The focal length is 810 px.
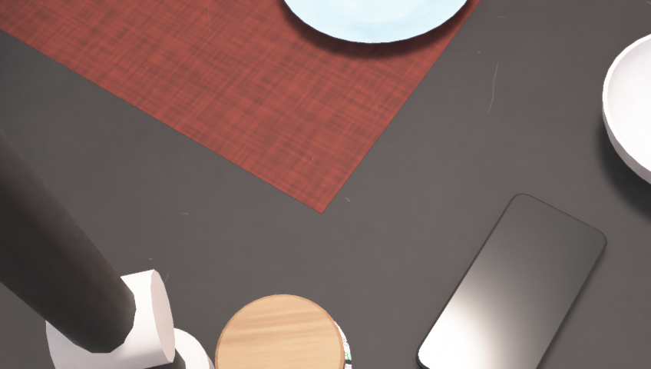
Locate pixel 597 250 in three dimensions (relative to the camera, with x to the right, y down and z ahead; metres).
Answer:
(0.197, 0.048, 0.585)

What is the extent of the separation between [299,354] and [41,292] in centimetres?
15.1

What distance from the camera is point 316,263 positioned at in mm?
605

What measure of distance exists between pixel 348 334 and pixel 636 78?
30.4cm

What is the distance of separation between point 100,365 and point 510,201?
0.326 m

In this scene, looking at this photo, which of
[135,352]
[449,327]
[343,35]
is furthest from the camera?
[343,35]

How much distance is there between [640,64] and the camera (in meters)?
0.634

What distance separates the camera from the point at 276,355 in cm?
44.2

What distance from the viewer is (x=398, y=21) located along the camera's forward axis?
70.4 centimetres

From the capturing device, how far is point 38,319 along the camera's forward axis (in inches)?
23.61

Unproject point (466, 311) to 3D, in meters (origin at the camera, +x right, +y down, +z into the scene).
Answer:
(0.099, 0.090, 0.570)

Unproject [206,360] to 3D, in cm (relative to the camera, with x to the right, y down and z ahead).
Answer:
(-8.0, 11.8, 54.2)

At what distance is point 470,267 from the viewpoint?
0.586m

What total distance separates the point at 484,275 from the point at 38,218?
1.169ft

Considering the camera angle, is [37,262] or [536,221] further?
[536,221]

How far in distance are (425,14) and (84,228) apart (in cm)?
33.6

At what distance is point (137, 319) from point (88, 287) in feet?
0.214

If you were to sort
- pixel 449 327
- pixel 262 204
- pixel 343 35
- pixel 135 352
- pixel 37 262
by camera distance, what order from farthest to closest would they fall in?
pixel 343 35
pixel 262 204
pixel 449 327
pixel 135 352
pixel 37 262

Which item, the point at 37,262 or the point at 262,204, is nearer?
the point at 37,262

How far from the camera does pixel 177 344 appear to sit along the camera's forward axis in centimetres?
54.5

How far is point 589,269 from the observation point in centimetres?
57.9

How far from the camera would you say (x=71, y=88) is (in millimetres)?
703

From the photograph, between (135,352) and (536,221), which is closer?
(135,352)
